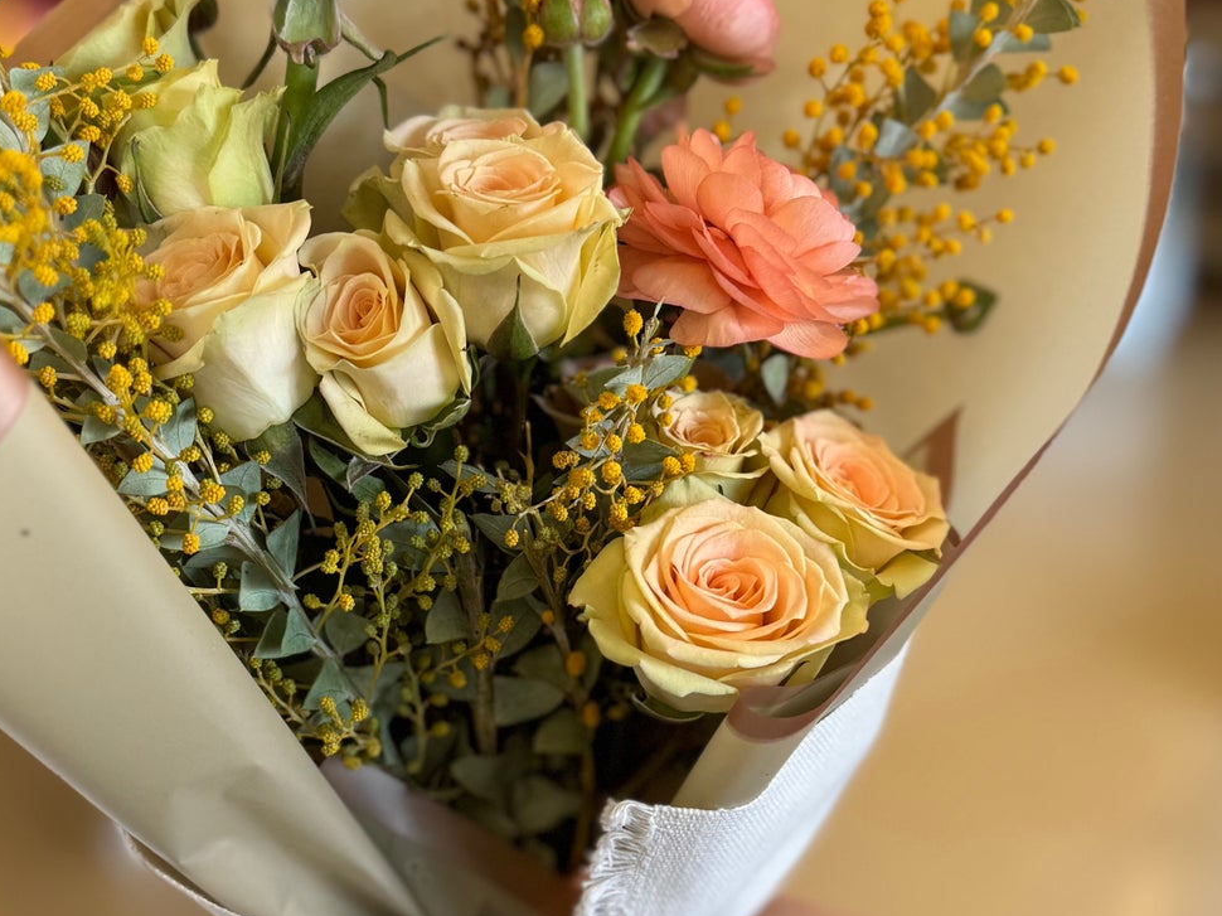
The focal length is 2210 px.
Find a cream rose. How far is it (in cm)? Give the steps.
Position in the image: (719, 602)
Edge pixels: (573, 602), (867, 600)
Apparent size = √((867 − 573)² + (602 − 600)²) = 294 px
Physical size ≈ 5.4 cm
Distance = focal length × physical size ÷ apparent size = 2210 × 5.4 ÷ 294 = 40.6 cm
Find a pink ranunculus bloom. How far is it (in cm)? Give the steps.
Position in the image: (741, 248)
Edge pixels: (615, 178), (862, 316)
Apparent size = √((862 − 615)² + (316 − 178)²) = 283 px
Physical size ≈ 5.2 cm
Distance = focal length × physical size ÷ apparent size = 2210 × 5.2 ÷ 283 = 40.6 cm
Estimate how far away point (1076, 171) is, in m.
0.454
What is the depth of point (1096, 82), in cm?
44.9
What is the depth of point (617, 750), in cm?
49.1
